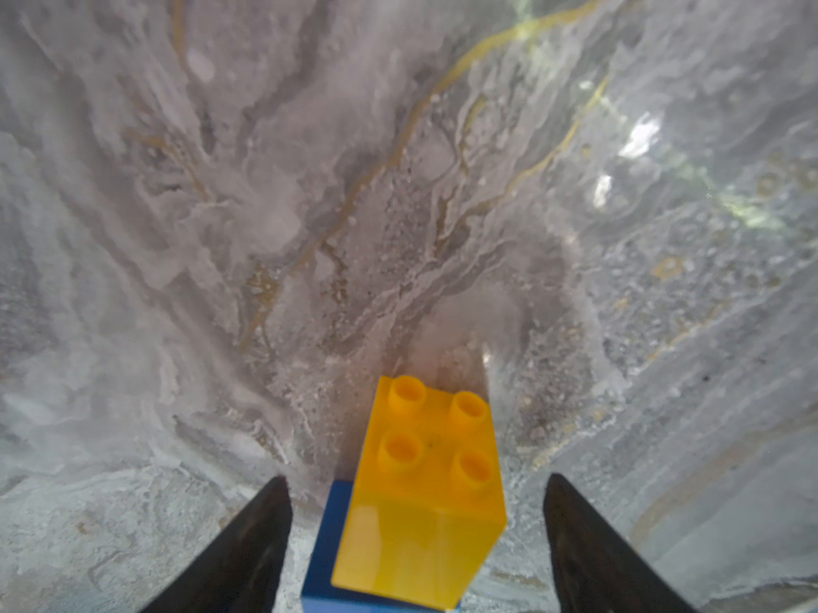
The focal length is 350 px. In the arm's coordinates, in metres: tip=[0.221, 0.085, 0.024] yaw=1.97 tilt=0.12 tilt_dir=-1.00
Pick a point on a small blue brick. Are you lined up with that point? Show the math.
Small blue brick: pixel (317, 592)
Where the gripper would land: (411, 495)
Error right in the picture ~ -0.024 m
Error up in the picture ~ -0.017 m
Picture right, in the arm's axes = (cos(yaw), sin(yaw)) = (cos(1.97), sin(1.97)) = (-0.389, 0.921)
Picture up, in the arm's axes = (-sin(yaw), cos(yaw)) = (-0.921, -0.389)
Move = error right * picture right + error up * picture up = -0.024 * (-0.389, 0.921) + (-0.017) * (-0.921, -0.389) = (0.025, -0.015) m
New position = tip + move = (0.221, 0.085) + (0.025, -0.015) = (0.246, 0.070) m
Distance to move = sqrt(0.025**2 + (-0.015)**2) = 0.029 m
Lined up (within 0.02 m)? 0.029 >= 0.02, so no
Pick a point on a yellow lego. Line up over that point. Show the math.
Yellow lego: pixel (427, 518)
Where the gripper would land: (411, 495)
Error right in the picture ~ 0.005 m
Error up in the picture ~ 0.019 m (as if seen from straight overhead; perspective puts the point's pixel below the landing spot)
Picture right, in the arm's axes = (cos(yaw), sin(yaw)) = (cos(1.97), sin(1.97)) = (-0.389, 0.921)
Picture up, in the arm's axes = (-sin(yaw), cos(yaw)) = (-0.921, -0.389)
Move = error right * picture right + error up * picture up = 0.005 * (-0.389, 0.921) + 0.019 * (-0.921, -0.389) = (-0.019, -0.003) m
New position = tip + move = (0.221, 0.085) + (-0.019, -0.003) = (0.202, 0.082) m
Distance to move = sqrt((-0.019)**2 + (-0.003)**2) = 0.019 m
Lined up before moving (within 0.02 m)? 0.019 < 0.02, so yes
